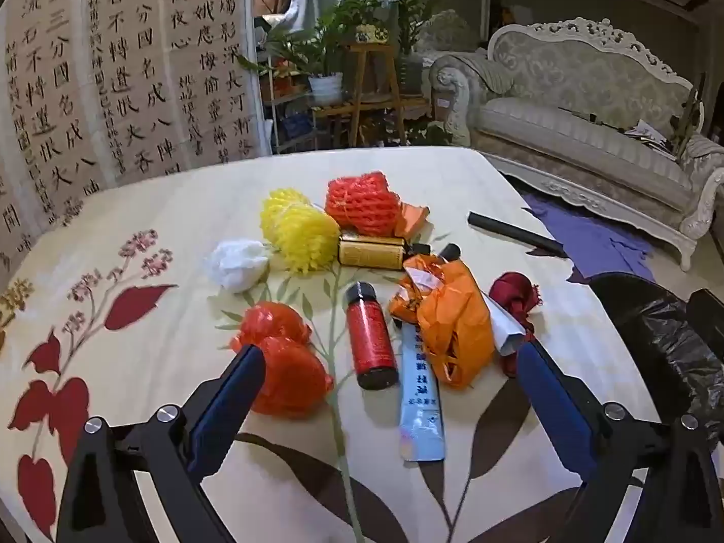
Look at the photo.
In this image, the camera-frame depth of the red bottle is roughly 16.1 centimeters.
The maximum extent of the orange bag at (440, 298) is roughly 7.6 centimeters.
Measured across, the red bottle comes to 2.2 centimeters.
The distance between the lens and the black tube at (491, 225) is 28.4 centimeters.
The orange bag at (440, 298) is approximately 3.9 centimeters in width.
